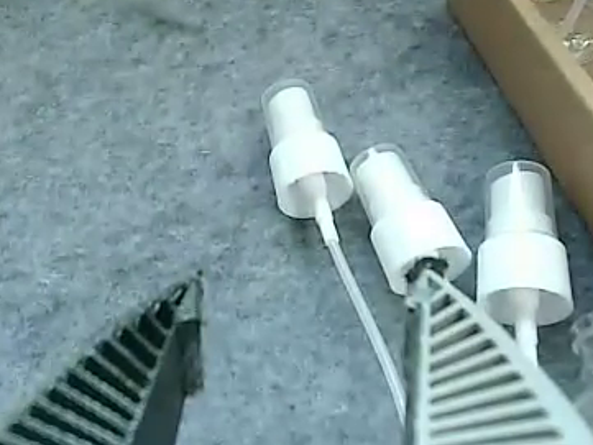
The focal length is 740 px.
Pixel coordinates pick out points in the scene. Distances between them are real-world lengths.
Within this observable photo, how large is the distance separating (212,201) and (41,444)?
15.3cm

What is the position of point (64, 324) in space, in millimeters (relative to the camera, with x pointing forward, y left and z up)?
(222, 70, -31)

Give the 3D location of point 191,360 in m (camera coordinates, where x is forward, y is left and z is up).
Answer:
(0.121, 0.017, -0.023)

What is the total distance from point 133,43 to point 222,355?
13.3 cm

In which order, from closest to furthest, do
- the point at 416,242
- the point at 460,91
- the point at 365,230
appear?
the point at 416,242, the point at 365,230, the point at 460,91

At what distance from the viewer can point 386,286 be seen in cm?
21.6

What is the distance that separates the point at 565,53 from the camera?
198 millimetres

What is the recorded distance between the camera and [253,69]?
0.866 ft

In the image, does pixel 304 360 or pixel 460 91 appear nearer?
pixel 304 360

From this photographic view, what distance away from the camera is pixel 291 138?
22.4 centimetres

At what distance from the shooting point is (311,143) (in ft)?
0.725

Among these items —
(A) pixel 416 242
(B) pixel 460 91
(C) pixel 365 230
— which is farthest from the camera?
(B) pixel 460 91

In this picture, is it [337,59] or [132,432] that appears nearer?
[132,432]

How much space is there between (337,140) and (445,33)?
0.186 feet

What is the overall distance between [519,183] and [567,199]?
0.021 meters

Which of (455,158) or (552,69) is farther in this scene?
(455,158)

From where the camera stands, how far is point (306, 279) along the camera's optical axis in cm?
22.0

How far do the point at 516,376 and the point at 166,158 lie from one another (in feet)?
0.547

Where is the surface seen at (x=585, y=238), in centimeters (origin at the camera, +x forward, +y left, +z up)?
(21.6, -8.0, -0.4)

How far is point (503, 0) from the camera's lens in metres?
0.216

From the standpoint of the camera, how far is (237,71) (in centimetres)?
26.5

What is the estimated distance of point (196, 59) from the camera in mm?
270
